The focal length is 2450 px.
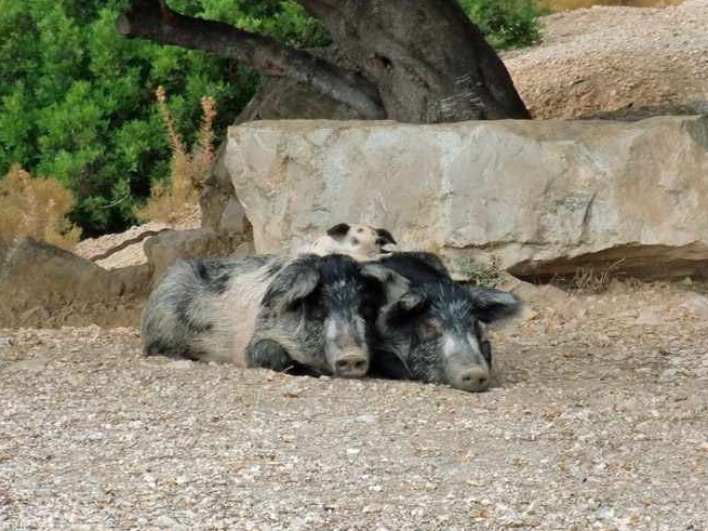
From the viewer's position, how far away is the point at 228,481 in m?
8.62

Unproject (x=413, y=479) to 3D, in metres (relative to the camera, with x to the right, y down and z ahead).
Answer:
(0.21, 0.76, 8.73)

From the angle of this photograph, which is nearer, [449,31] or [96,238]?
[449,31]

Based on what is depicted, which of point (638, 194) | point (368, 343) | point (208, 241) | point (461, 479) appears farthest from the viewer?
point (208, 241)

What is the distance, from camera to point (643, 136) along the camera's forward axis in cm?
1627

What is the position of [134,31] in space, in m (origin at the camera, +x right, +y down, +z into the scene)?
(-1.82, -1.93, 20.28)

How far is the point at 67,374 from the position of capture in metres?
12.3

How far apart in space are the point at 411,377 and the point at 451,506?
4187 mm

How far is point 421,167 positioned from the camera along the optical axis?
16932 mm

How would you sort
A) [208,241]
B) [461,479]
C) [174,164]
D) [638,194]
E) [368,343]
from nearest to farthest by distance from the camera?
[461,479]
[368,343]
[638,194]
[208,241]
[174,164]

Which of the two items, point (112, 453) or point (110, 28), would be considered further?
point (110, 28)

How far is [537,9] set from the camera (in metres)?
37.2

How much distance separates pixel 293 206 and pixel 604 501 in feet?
30.9

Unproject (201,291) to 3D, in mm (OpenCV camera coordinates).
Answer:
(-843, 143, 13543)

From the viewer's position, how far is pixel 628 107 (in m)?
24.1

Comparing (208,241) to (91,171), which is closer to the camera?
(208,241)

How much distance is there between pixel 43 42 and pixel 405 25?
607 inches

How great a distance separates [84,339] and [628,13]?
21.1 meters

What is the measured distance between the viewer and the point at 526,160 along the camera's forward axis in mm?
16454

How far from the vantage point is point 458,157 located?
1669 cm

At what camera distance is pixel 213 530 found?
302 inches

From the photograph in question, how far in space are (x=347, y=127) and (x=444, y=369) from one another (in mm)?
5744

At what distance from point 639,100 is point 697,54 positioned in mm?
2602
